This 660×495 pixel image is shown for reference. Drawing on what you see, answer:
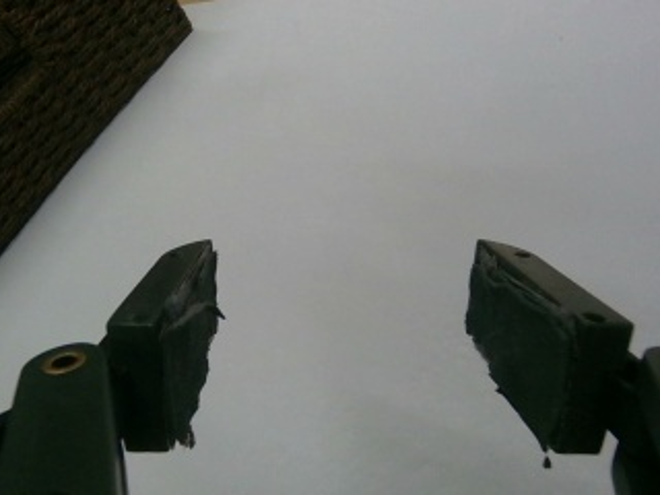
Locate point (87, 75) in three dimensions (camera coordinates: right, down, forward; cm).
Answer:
(-20.3, -14.4, 36.2)

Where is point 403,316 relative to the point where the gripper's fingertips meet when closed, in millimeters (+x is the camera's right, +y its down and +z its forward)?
(30, 24, 90)

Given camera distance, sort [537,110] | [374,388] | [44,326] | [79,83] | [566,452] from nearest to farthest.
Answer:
1. [566,452]
2. [374,388]
3. [537,110]
4. [44,326]
5. [79,83]

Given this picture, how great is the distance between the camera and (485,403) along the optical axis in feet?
0.568

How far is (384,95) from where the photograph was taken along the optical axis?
28.5 centimetres

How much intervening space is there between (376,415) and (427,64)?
0.706ft

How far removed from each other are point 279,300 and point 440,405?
93 mm

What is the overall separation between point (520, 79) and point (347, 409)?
0.655ft

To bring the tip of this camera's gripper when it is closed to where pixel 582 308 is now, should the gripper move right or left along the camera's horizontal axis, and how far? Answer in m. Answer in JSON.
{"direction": "right", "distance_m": 0.037}

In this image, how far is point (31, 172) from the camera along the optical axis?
34.3cm

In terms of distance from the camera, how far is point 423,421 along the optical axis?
17.7 cm

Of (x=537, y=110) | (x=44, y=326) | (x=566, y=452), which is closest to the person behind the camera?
(x=566, y=452)

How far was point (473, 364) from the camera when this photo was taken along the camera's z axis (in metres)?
0.182

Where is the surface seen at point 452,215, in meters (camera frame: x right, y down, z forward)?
(0.059, -0.016, 0.222)

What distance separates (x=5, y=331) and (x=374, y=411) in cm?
26.0

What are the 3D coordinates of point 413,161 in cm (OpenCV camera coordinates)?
(4.5, -4.7, 24.8)

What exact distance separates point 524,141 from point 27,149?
352 mm

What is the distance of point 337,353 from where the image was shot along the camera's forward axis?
0.204m

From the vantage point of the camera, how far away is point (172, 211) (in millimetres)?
296

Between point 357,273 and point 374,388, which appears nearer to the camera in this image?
point 374,388

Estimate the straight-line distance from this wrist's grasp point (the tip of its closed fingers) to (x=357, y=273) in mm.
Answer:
111

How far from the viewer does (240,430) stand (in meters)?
0.199

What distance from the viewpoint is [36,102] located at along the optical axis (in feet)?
1.091

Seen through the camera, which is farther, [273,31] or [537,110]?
[273,31]

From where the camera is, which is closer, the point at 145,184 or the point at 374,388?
the point at 374,388

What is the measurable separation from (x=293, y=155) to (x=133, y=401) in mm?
230

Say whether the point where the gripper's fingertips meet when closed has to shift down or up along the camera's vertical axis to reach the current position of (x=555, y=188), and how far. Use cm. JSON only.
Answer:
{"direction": "up", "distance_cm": 3.3}
